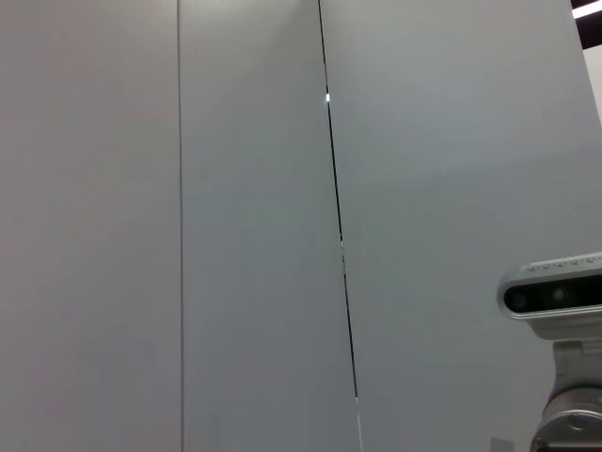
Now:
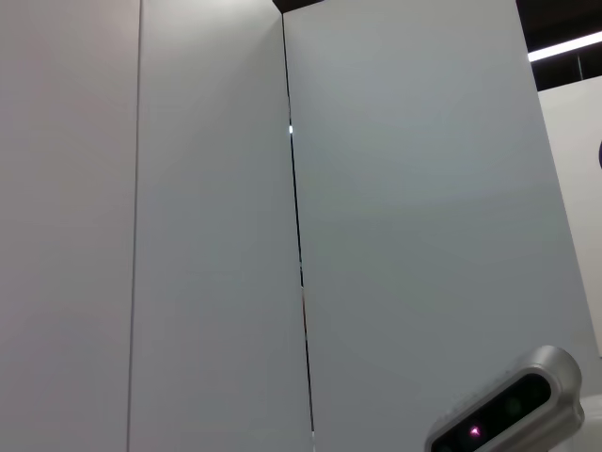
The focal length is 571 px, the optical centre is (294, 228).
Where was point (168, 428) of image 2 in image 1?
[220, 390]
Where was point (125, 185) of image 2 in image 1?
[171, 159]
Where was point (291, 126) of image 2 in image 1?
[328, 94]
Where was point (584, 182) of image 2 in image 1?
out of view
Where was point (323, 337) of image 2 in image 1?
[364, 304]
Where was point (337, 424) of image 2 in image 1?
[380, 387]
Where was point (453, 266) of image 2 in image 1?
[496, 231]
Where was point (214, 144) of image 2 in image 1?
[254, 116]
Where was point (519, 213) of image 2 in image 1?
[564, 175]
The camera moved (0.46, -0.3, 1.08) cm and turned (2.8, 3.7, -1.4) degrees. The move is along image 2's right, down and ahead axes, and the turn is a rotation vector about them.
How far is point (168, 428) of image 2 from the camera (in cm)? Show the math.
Same point in image 1: (220, 390)
Lens distortion: small
Corrected for the turn = (220, 390) rotated by (-2.8, -3.7, 1.4) degrees = (176, 420)
Parallax in x = 176 - 168 = 8 px, too small to triangulate
Depth ≈ 54.7 cm
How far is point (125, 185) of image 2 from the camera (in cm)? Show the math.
Same point in image 1: (171, 159)
Lens distortion: small
Corrected for the turn = (171, 159) rotated by (-2.8, -3.7, 1.4) degrees = (134, 183)
Parallax in x = 134 - 125 = 9 px, too small to triangulate
Depth ≈ 55.0 cm
